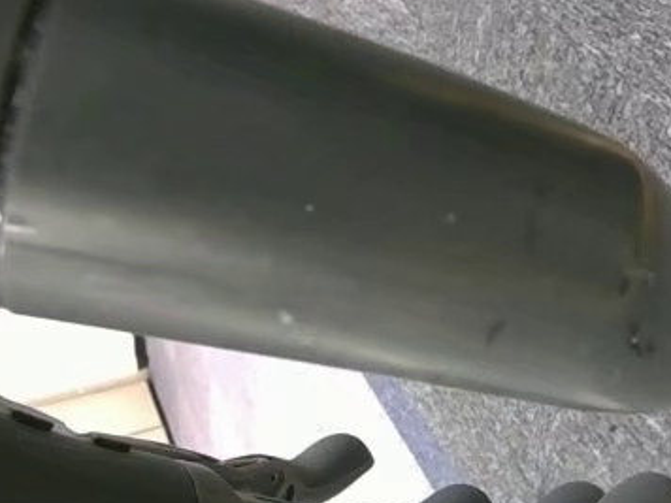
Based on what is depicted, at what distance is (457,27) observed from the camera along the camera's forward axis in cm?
127.1

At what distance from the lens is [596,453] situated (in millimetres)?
1147

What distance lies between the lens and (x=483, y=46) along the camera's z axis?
121.3cm

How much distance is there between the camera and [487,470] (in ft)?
4.853

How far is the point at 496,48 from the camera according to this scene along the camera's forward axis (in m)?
1.177

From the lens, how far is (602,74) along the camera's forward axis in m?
0.975
